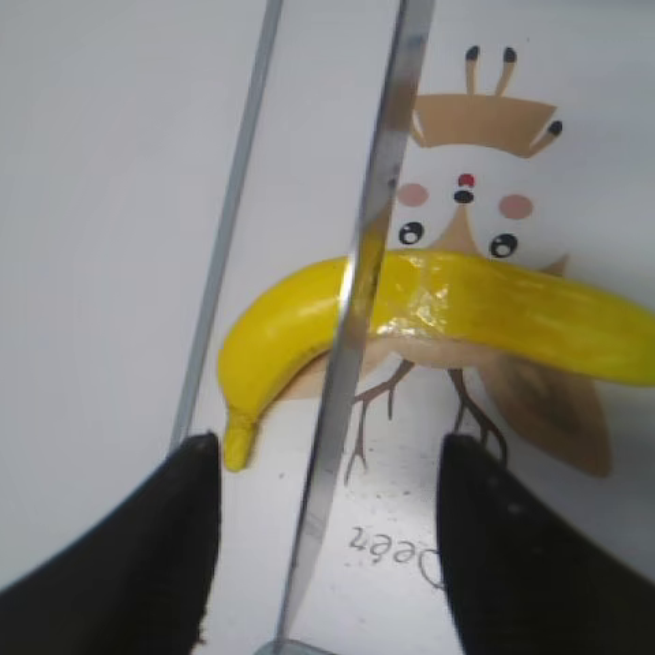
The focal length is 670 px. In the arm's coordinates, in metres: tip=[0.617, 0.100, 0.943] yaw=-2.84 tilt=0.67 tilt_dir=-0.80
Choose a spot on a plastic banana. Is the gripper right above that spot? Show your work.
Plastic banana: at (571, 326)
Spot straight below the gripper: (456, 475)
Offset right in the picture ≈ 0.047 m
Offset up in the picture ≈ 0.052 m
Picture right, in the arm's axes = (cos(yaw), sin(yaw)) = (cos(-2.84), sin(-2.84)) = (-0.955, -0.297)
Picture up, in the arm's axes = (-sin(yaw), cos(yaw)) = (0.297, -0.955)
Move = offset right · picture right + offset up · picture up = 0.047 · (-0.955, -0.297) + 0.052 · (0.297, -0.955) = (-0.029, -0.064) m
Goal = tip + move = (0.617, 0.100) + (-0.029, -0.064) = (0.588, 0.036) m
Distance to move = √((-0.029)² + (-0.064)²) = 0.070 m
Lined up (within 0.02 m)? 0.070 ≥ 0.02, so no
